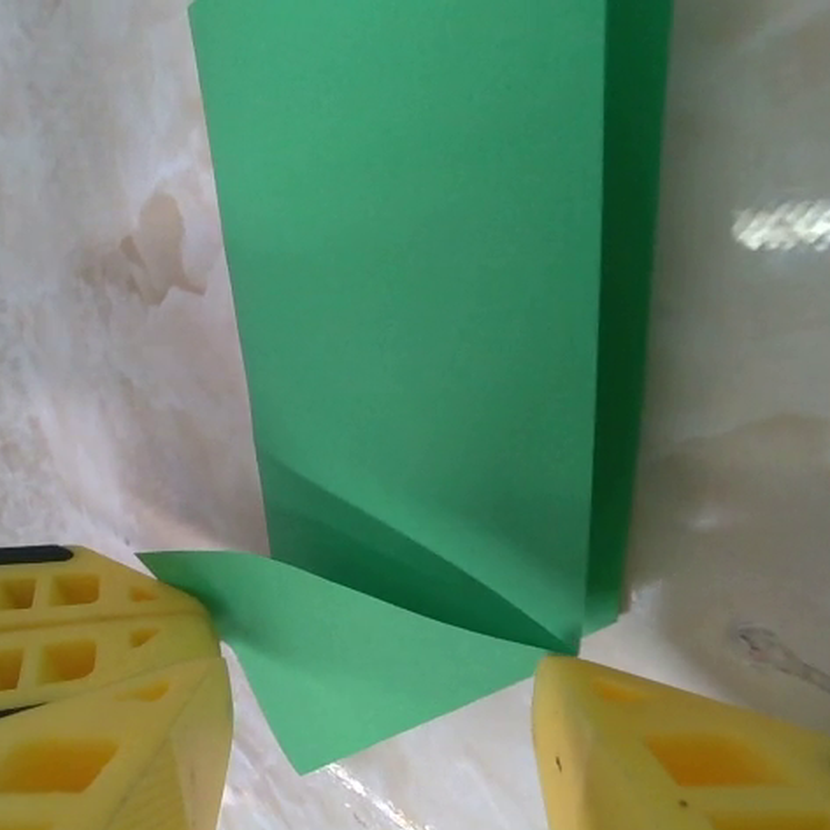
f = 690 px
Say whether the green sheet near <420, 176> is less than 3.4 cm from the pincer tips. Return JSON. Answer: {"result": false}
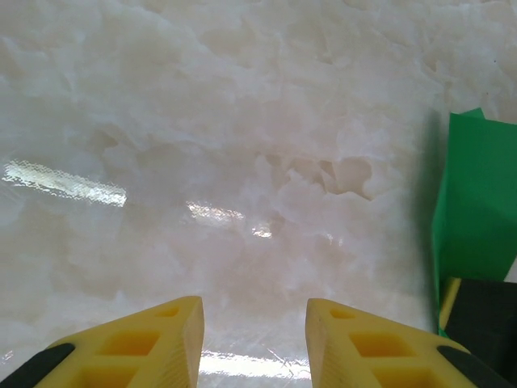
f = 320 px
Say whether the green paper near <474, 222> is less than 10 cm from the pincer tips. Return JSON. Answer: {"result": false}
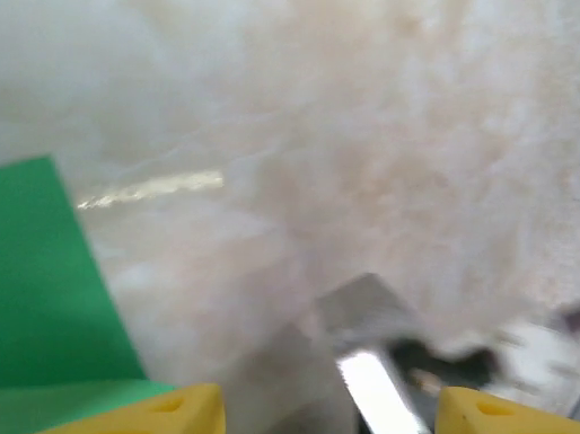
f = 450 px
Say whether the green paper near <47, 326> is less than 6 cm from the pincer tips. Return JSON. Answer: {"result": false}
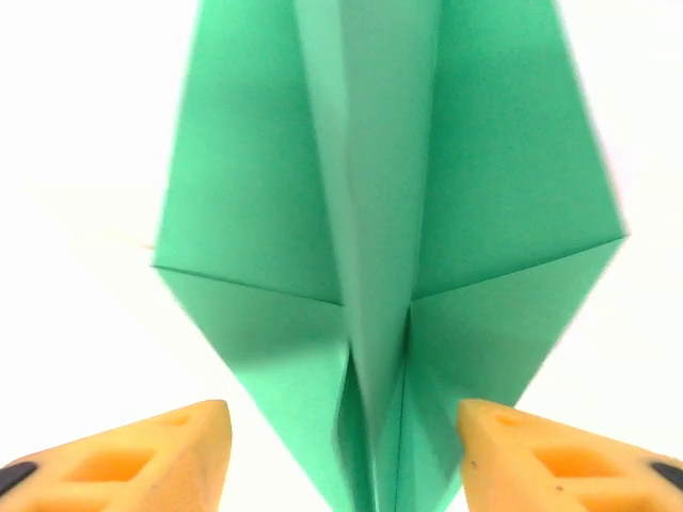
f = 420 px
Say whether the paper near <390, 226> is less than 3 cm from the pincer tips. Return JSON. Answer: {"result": false}
